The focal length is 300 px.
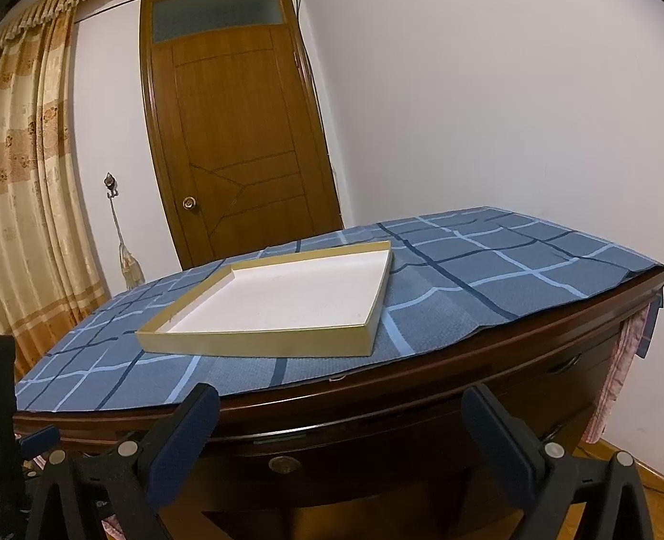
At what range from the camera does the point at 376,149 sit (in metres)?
1.199

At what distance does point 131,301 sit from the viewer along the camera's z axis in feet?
1.942

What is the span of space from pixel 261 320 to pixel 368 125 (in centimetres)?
112.3

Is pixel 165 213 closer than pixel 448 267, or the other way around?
pixel 448 267

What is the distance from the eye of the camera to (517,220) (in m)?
0.559

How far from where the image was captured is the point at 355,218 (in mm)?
1581

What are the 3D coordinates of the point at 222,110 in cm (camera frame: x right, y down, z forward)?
(-55.5, -82.7, 126.7)

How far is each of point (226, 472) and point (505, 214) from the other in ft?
2.452

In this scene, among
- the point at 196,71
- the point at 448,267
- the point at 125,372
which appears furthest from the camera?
the point at 196,71

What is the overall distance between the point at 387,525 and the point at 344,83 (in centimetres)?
178.4

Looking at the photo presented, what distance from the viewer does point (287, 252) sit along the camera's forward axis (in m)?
0.680

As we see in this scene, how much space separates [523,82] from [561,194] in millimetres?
290

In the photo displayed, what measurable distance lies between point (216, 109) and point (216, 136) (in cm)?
14.8

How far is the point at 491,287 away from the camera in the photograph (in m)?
0.300

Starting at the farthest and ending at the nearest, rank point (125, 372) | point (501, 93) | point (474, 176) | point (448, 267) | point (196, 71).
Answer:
point (196, 71) > point (474, 176) > point (501, 93) > point (448, 267) > point (125, 372)

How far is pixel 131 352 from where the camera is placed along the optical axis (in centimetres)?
32.8

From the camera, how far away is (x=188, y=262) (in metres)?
1.371

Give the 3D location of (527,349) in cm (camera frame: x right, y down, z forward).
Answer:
(18.2, 6.9, 22.0)

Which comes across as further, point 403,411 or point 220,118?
point 220,118

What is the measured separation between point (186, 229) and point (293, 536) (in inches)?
54.72

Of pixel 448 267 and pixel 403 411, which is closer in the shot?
pixel 403 411

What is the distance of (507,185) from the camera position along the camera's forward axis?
0.663 m

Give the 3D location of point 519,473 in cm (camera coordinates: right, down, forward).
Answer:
(5.2, 5.5, 5.4)
